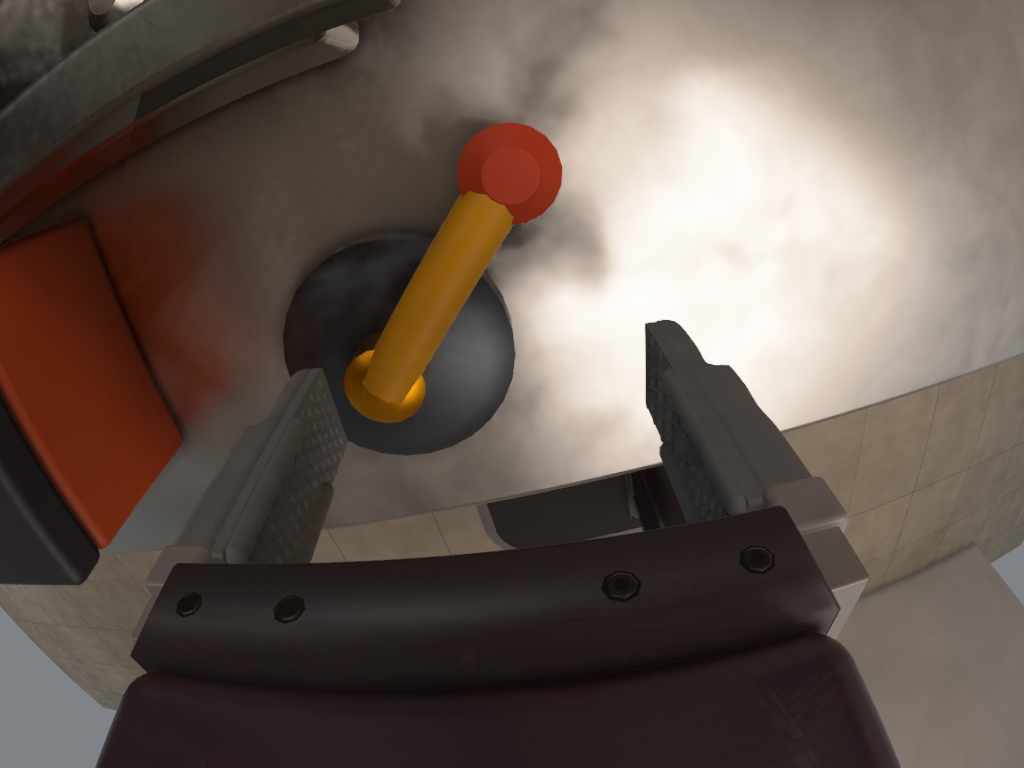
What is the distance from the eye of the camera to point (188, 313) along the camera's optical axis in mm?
190

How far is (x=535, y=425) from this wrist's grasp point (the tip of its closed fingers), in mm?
73

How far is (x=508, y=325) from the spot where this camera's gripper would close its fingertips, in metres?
0.04

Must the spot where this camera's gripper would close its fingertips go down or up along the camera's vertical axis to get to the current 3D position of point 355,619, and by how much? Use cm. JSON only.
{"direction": "down", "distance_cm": 2.9}

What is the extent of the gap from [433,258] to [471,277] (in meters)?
0.01

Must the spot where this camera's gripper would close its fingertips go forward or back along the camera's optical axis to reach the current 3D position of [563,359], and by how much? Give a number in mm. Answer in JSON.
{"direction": "forward", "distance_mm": 55}

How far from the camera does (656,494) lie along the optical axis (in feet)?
2.53

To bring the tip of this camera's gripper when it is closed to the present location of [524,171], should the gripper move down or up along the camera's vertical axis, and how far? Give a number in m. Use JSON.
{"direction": "up", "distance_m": 0.058}

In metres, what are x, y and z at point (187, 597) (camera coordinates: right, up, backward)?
(-0.048, -0.032, -0.062)

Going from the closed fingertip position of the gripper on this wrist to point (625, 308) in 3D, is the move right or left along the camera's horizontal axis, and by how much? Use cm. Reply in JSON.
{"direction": "right", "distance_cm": 5.2}

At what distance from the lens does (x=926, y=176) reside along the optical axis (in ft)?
0.56

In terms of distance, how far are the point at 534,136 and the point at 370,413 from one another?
10.3 cm

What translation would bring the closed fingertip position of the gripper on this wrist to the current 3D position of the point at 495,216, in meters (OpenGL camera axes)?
(0.003, 0.047, 0.015)

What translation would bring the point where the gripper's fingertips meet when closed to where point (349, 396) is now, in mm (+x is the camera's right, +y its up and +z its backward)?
(-47, -4, -17)

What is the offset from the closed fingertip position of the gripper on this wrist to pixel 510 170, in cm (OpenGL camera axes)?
(0.7, 5.8, 2.1)

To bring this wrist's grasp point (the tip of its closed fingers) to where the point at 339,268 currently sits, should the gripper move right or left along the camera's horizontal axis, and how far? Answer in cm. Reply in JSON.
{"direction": "left", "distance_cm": 5.2}

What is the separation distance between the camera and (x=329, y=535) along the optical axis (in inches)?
54.67

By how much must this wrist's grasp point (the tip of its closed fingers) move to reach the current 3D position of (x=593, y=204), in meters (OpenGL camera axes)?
(0.037, 0.065, -0.026)

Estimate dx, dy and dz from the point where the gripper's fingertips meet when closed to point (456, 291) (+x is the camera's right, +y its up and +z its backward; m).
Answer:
(-0.009, 0.027, 0.004)
